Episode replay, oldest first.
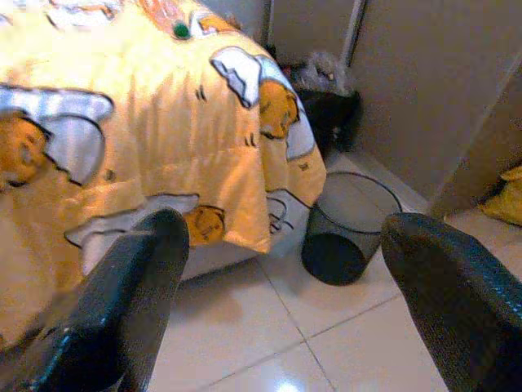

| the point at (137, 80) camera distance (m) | 0.532 |
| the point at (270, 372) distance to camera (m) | 0.748 |
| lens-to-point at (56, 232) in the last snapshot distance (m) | 0.558 |
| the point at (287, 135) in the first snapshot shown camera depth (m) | 0.700 |
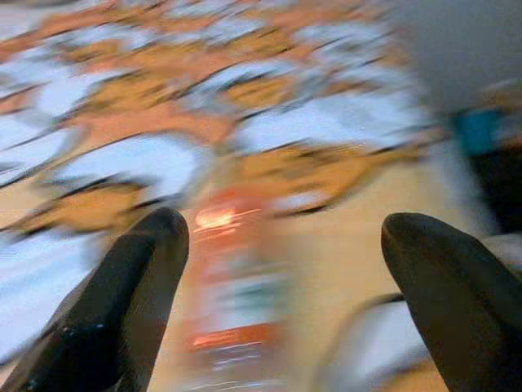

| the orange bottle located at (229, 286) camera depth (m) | 0.190 |
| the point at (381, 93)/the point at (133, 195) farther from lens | point at (381, 93) |
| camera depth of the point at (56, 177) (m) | 0.289 |
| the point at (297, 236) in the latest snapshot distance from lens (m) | 0.225 |
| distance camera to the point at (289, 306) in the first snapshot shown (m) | 0.869 |
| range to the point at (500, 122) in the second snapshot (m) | 0.851 |
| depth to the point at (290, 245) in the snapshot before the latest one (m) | 1.010 |
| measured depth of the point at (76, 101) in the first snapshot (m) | 0.490 |
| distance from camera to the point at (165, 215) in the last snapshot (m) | 0.098 |
